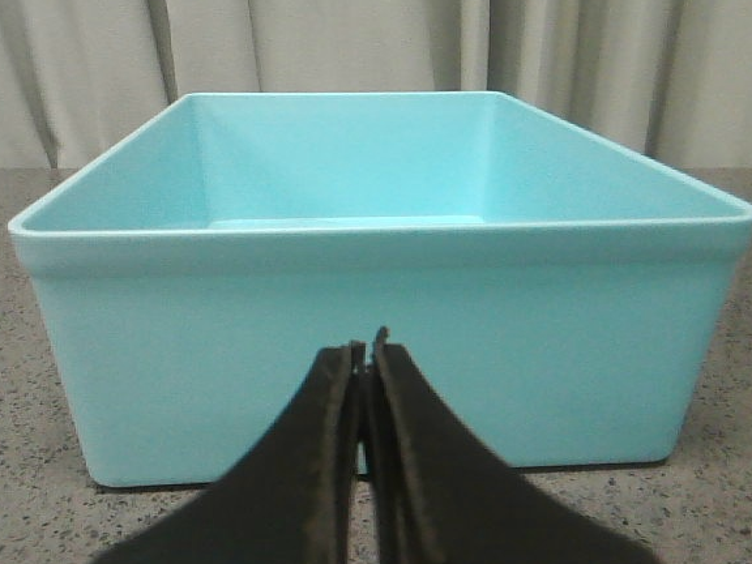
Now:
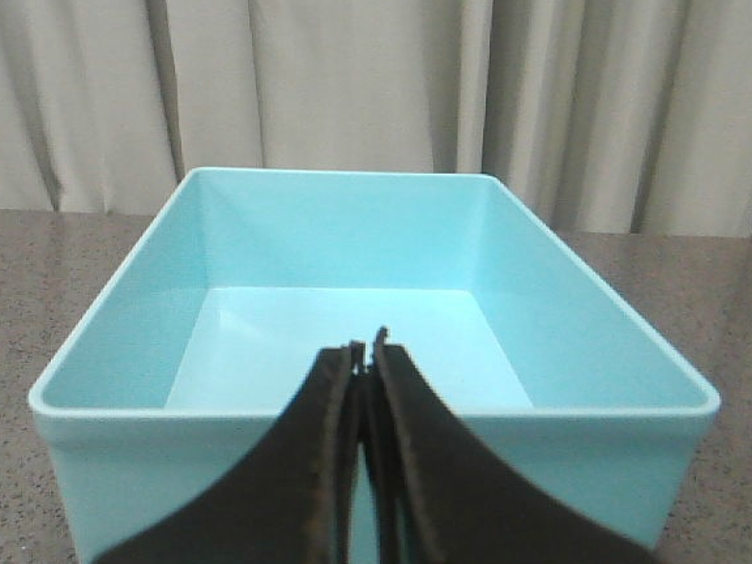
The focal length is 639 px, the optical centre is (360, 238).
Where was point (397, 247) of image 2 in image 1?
[403, 171]
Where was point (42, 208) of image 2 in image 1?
[40, 166]
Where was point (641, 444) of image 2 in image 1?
[674, 259]
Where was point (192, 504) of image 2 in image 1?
on the gripper
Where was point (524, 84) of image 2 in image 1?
[526, 16]
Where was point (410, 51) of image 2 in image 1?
out of view
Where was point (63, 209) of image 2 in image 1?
[61, 166]
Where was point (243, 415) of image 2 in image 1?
[241, 233]
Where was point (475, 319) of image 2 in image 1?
hidden
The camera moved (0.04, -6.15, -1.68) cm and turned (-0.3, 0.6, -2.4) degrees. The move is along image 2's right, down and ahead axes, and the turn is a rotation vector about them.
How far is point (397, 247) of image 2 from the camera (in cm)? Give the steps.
In image 1: (403, 171)
Lens distortion: small
Corrected for the turn = (403, 171) rotated by (0.3, -0.6, 2.4) degrees = (399, 169)
Disparity in y = 169 - 247 = -78 px
Pixels from centre = 169 - 238 = -69 px
Depth = (focal length × move down - pixels from centre × move ahead) / disparity = (639 × (-6.15) - (-69) × (-1.68)) / (-78) = (-3929.85 - 115.92) / (-78) = -4045.77 / (-78) = 51.9 cm
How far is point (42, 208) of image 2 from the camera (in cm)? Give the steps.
In image 1: (40, 166)
Lens distortion: small
Corrected for the turn = (40, 166) rotated by (0.3, -0.6, 2.4) degrees = (35, 149)
Disparity in y = 149 - 208 = -59 px
Pixels from centre = 149 - 238 = -89 px
Depth = (focal length × move down - pixels from centre × move ahead) / disparity = (639 × (-6.15) - (-89) × (-1.68)) / (-59) = (-3929.85 - 149.52) / (-59) = -4079.37 / (-59) = 69.1 cm
